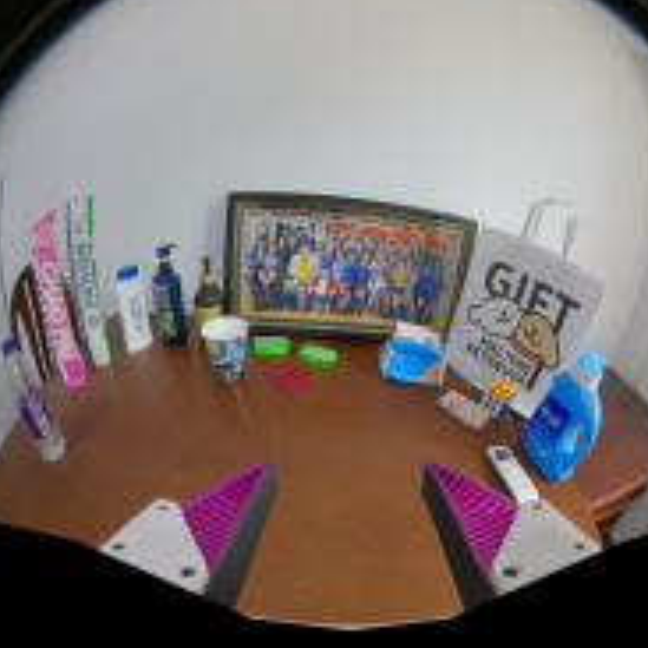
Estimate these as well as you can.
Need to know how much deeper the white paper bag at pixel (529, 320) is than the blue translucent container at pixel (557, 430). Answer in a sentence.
Measured from the camera, the white paper bag at pixel (529, 320) sits behind the blue translucent container at pixel (557, 430) by 12.2 centimeters.
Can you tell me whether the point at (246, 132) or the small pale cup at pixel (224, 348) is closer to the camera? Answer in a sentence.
When the point at (246, 132) and the small pale cup at pixel (224, 348) are compared by distance to the camera, the closer is the small pale cup at pixel (224, 348).
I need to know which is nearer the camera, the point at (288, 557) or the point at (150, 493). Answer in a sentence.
For the point at (288, 557) versus the point at (150, 493), closer to the camera is the point at (288, 557).
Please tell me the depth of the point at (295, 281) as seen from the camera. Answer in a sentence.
The point at (295, 281) appears at a camera distance of 73.2 centimeters.
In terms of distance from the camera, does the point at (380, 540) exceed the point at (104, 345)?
No.
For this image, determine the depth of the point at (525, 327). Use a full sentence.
The distance from the camera to the point at (525, 327) comes out to 52.0 centimeters.
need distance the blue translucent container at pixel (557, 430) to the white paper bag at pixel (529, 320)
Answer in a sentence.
The segment joining the blue translucent container at pixel (557, 430) and the white paper bag at pixel (529, 320) has a length of 22.5 centimeters.
